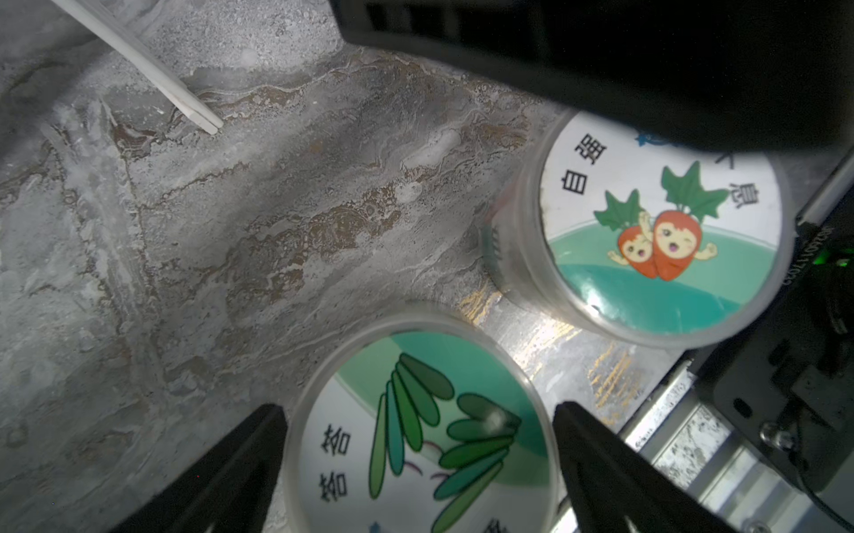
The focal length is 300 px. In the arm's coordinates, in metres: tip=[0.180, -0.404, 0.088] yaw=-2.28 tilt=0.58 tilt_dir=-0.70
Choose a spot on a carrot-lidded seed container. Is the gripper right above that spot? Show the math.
Carrot-lidded seed container: at (422, 448)
Where the gripper would land: (421, 418)
Error right in the image ≈ 0.001 m
Error up in the image ≈ -0.002 m
Image right, in the arm's axes = (cos(yaw), sin(yaw)) = (cos(-2.28), sin(-2.28)) = (-0.651, -0.759)
Image up, in the arm's axes = (-sin(yaw), cos(yaw)) = (0.759, -0.651)
Move = error right * image right + error up * image up = 0.001 * (-0.651, -0.759) + (-0.002) * (0.759, -0.651) = (-0.002, 0.001) m
New position = tip + move = (0.180, -0.404) + (-0.002, 0.001) = (0.178, -0.403) m
Distance to move = sqrt((-0.002)^2 + 0.001^2) = 0.002 m
Lined up (within 0.02 m)? 0.002 < 0.02, so yes
